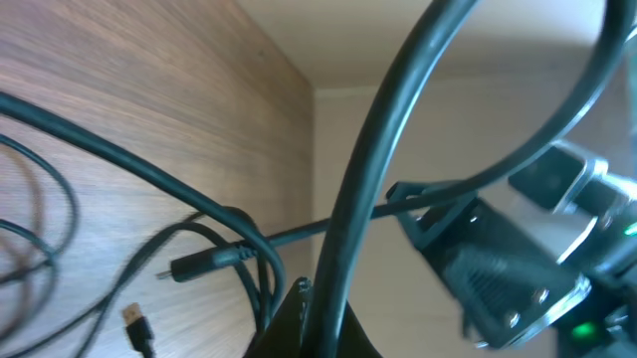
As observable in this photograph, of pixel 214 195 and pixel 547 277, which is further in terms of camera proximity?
pixel 214 195

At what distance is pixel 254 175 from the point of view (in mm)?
609

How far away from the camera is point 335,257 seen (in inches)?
2.47

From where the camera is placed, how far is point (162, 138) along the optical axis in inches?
15.29

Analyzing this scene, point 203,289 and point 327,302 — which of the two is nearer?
point 327,302

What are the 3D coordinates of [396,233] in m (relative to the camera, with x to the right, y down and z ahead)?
(0.212, 0.146, 0.882)

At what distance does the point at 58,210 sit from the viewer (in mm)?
272

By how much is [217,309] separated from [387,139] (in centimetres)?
50.9

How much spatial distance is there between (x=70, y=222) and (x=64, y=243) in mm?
18

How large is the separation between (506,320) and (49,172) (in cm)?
35.2

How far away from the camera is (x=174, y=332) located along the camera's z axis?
0.405 meters

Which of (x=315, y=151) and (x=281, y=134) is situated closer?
(x=281, y=134)

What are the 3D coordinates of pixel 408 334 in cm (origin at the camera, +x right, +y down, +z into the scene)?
(23.9, 41.4, 85.7)

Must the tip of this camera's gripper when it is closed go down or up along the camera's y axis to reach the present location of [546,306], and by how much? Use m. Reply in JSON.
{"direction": "down", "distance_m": 0.037}

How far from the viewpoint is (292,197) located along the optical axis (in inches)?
31.26

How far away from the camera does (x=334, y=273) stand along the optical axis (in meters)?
0.063

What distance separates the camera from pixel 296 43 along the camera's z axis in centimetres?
69.6

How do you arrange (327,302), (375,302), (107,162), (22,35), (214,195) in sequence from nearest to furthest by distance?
(327,302)
(22,35)
(107,162)
(214,195)
(375,302)

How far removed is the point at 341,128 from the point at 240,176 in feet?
1.543

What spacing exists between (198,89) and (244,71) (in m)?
0.143

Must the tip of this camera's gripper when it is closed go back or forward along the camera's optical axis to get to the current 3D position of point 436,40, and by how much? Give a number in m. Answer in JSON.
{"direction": "back", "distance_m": 0.033}

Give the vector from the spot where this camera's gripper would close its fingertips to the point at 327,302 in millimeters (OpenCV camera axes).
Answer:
(3, -10, -33)

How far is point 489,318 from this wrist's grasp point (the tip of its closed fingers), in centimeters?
13.9

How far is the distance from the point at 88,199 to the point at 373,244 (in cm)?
72.5

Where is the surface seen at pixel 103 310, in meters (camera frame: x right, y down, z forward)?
(-0.211, 0.128, 0.312)

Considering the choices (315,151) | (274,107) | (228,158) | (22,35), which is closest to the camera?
(22,35)

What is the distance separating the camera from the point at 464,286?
7.20 inches
